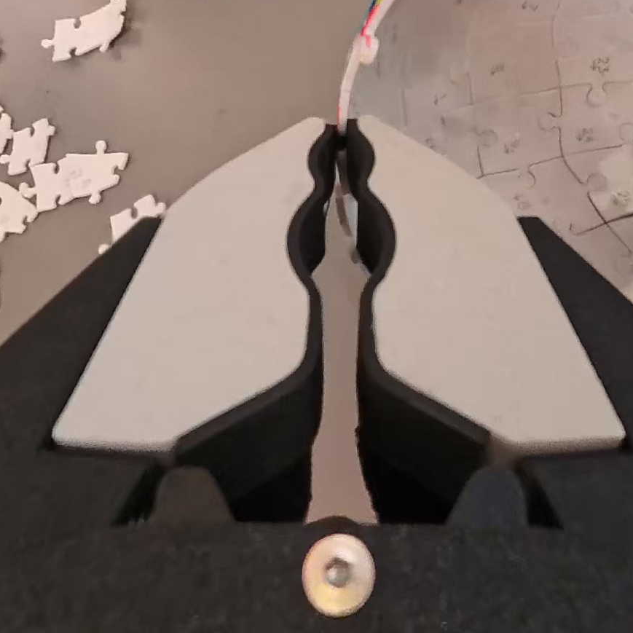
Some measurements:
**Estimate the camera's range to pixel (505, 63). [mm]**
I'd say 158 mm.

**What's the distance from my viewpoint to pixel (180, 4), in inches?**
Approximately 11 in.

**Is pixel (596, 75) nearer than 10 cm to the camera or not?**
Nope.

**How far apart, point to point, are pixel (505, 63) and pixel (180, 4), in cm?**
Looks like 21 cm.

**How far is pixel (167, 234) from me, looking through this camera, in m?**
0.09 m from the camera.

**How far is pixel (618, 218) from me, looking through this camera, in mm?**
It's about 175 mm away.

